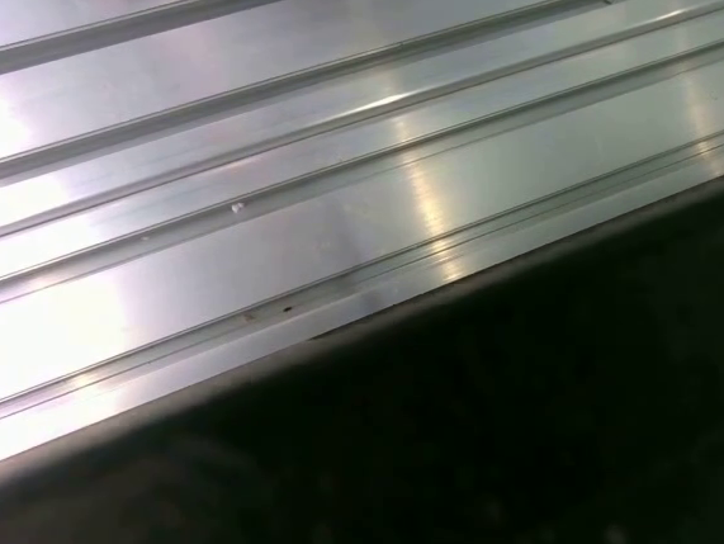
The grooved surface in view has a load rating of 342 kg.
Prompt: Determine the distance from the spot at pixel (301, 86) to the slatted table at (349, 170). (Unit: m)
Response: 0.037

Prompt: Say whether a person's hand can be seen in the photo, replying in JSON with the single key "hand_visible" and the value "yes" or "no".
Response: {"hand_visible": "no"}

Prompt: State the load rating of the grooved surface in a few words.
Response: 342 kg

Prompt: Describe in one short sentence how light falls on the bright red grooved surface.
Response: The grooved surface is silvery rather than red, and light reflects off it in bright patches.

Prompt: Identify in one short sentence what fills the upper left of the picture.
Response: It is a shiny, silvery metal surface with long parallel grooves.

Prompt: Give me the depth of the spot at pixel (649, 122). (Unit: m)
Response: 0.223

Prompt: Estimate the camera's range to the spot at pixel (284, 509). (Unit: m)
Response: 0.132

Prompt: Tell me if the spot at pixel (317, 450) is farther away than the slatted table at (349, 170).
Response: No.

